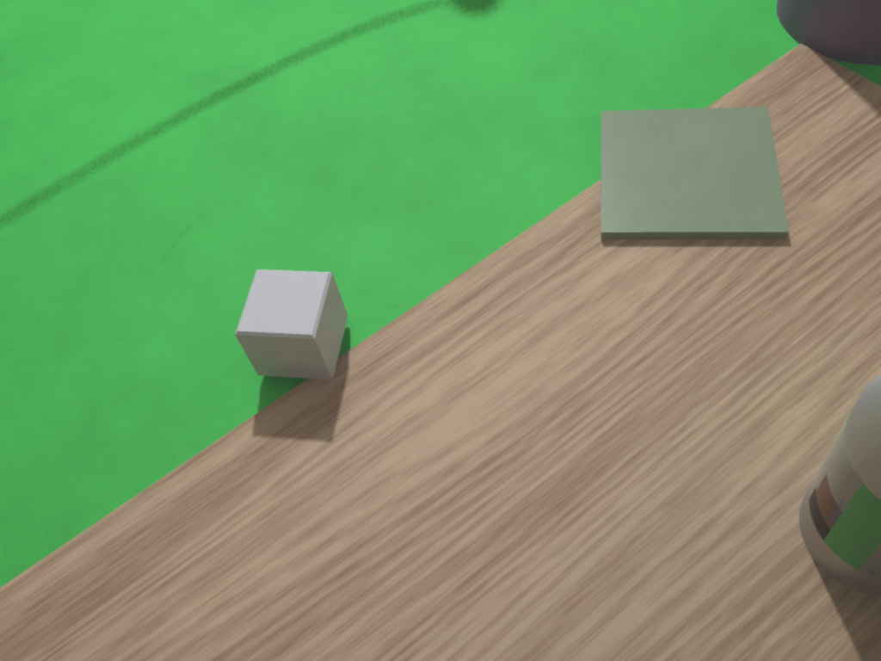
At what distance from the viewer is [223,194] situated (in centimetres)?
41.3

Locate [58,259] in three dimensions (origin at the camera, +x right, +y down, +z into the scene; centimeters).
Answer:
(-18.1, -3.4, 40.1)

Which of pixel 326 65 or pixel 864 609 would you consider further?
pixel 326 65

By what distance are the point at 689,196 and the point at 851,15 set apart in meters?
0.125

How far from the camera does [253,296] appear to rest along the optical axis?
329 millimetres

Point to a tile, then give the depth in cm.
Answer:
[690,175], 37.2 cm

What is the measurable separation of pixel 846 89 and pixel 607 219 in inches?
5.47

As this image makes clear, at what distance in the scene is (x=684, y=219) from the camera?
35.8cm

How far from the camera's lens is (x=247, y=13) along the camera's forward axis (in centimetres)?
49.7

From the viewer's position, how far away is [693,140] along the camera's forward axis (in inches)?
15.11

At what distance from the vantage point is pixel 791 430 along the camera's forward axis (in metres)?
0.304

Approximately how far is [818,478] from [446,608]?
12.6 cm

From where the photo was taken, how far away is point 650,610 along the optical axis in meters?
0.274

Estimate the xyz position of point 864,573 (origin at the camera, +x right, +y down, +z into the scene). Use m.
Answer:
(0.129, 0.074, 0.259)

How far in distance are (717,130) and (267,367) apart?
227mm

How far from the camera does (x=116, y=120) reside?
17.92 inches

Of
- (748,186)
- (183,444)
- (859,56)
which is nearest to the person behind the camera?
(183,444)

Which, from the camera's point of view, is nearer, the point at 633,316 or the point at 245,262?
the point at 633,316
